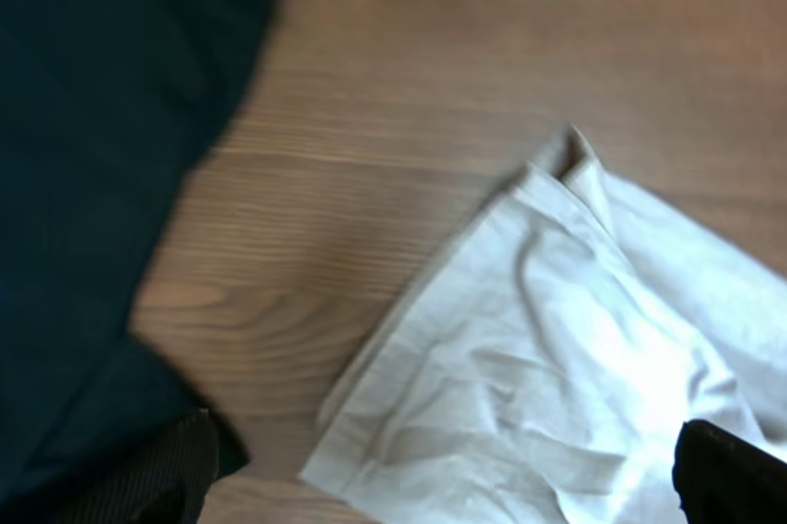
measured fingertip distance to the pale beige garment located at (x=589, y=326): 244mm
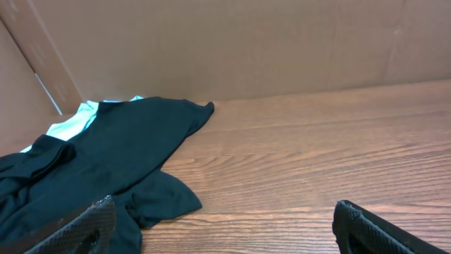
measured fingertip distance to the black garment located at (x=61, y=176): 334mm
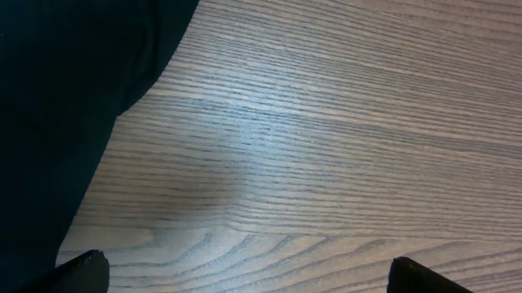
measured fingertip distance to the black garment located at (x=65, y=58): 150mm
